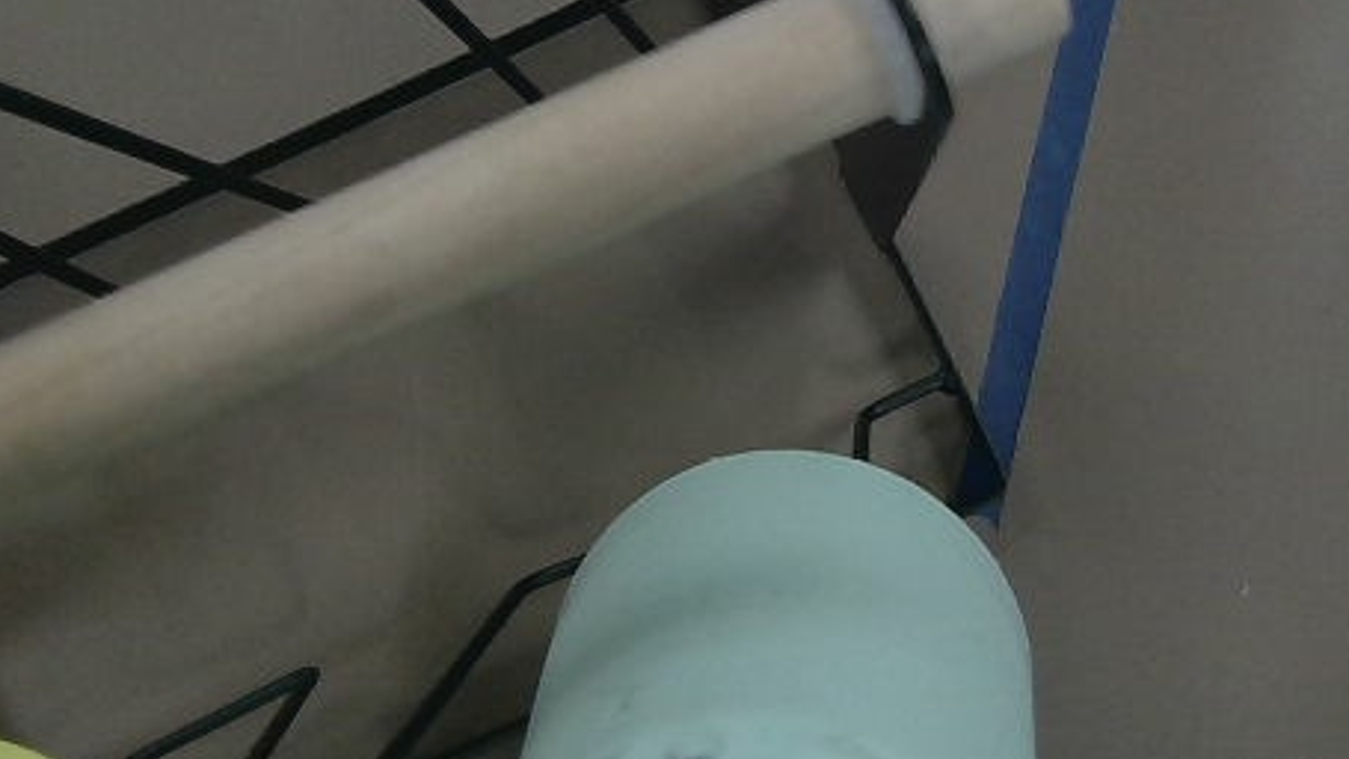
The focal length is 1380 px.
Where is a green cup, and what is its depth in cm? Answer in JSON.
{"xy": [772, 716], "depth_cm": 14.2}
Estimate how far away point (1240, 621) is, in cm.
28.9
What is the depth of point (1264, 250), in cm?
29.6
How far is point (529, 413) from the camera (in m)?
0.29
